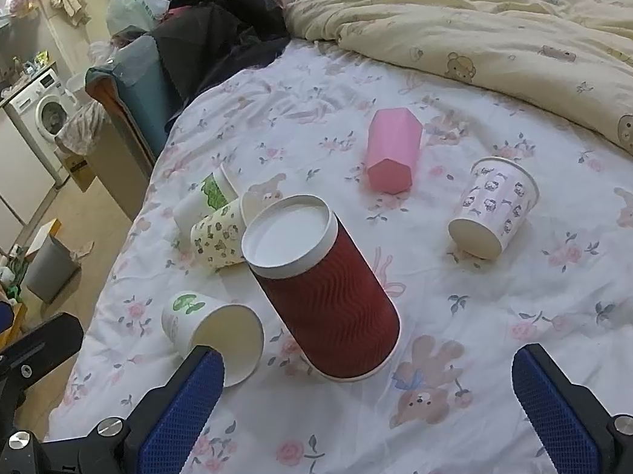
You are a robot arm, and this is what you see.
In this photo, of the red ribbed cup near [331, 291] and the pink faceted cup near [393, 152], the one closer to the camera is the red ribbed cup.
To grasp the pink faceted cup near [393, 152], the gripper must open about 6 cm.
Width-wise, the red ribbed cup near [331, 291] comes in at 7 cm.
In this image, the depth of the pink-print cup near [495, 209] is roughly 30 cm.
